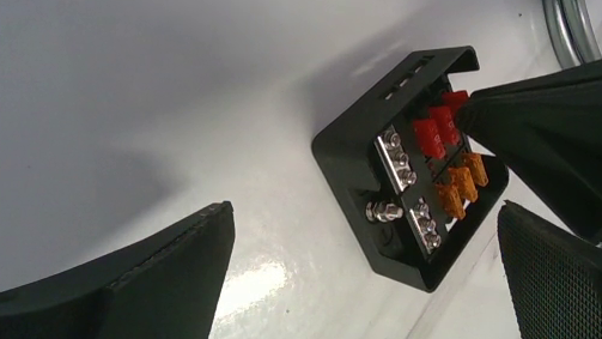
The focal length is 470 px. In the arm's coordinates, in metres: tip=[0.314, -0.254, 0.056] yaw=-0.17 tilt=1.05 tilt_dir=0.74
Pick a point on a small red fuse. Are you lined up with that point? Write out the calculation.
Small red fuse: pixel (427, 132)
Going straight down, the gripper lands at: (259, 187)
Error right in the image ≈ 0.065 m
Error up in the image ≈ 0.020 m
Image right, in the arm's axes = (cos(yaw), sin(yaw)) = (cos(-0.17), sin(-0.17)) = (0.986, -0.169)
Image up, in the arm's axes = (-sin(yaw), cos(yaw)) = (0.169, 0.986)
Move = error right × image right + error up × image up = 0.065 × (0.986, -0.169) + 0.020 × (0.169, 0.986) = (0.067, 0.009) m
Goal = tip + move = (0.314, -0.254) + (0.067, 0.009) = (0.381, -0.245) m
Length of the move = √(0.067² + 0.009²) = 0.068 m
Lined up (within 0.02 m)? 0.068 ≥ 0.02, so no
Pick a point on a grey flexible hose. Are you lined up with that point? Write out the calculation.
Grey flexible hose: pixel (569, 23)
Going straight down, the gripper lands at: (259, 187)
Error right in the image ≈ 0.253 m
Error up in the image ≈ 0.087 m
Image right, in the arm's axes = (cos(yaw), sin(yaw)) = (cos(-0.17), sin(-0.17)) = (0.986, -0.169)
Image up, in the arm's axes = (-sin(yaw), cos(yaw)) = (0.169, 0.986)
Move = error right × image right + error up × image up = 0.253 × (0.986, -0.169) + 0.087 × (0.169, 0.986) = (0.264, 0.043) m
Goal = tip + move = (0.314, -0.254) + (0.264, 0.043) = (0.578, -0.211) m
Length of the move = √(0.264² + 0.043²) = 0.267 m
Lined up (within 0.02 m)? 0.267 ≥ 0.02, so no
